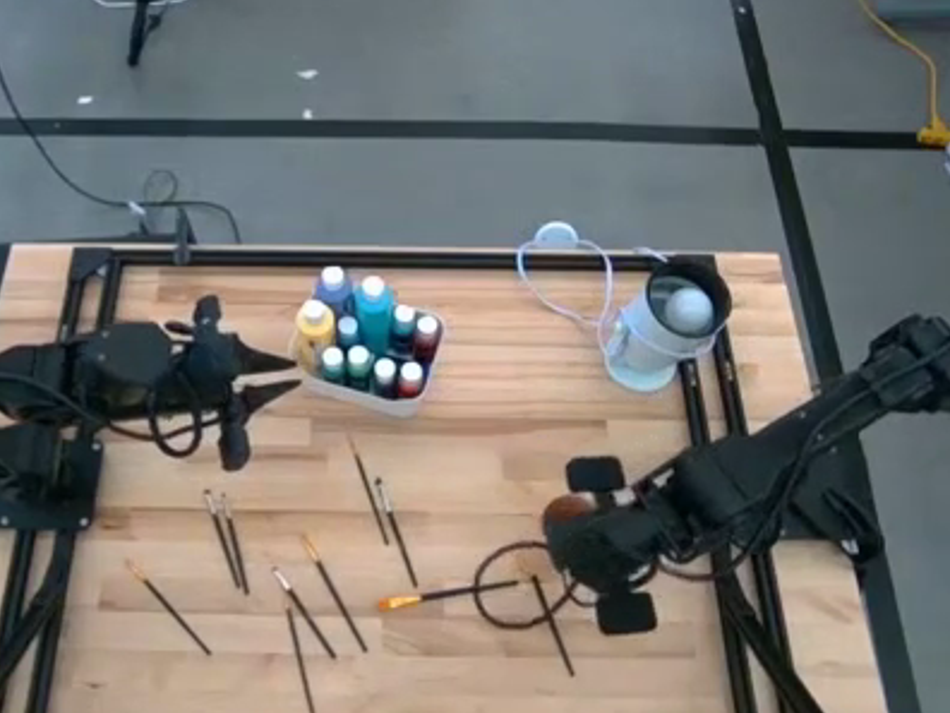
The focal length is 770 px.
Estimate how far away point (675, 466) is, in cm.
67.8
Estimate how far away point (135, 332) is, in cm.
68.5
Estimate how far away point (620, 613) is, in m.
0.766
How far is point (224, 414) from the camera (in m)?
0.785
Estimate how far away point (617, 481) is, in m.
0.831
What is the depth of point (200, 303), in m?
0.802
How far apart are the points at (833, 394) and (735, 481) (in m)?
0.113
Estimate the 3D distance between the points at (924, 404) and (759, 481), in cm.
17.1
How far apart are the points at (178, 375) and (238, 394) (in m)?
0.063
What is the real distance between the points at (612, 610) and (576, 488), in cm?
13.0
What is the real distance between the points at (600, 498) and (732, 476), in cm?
19.3
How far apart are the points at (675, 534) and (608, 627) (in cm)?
15.3
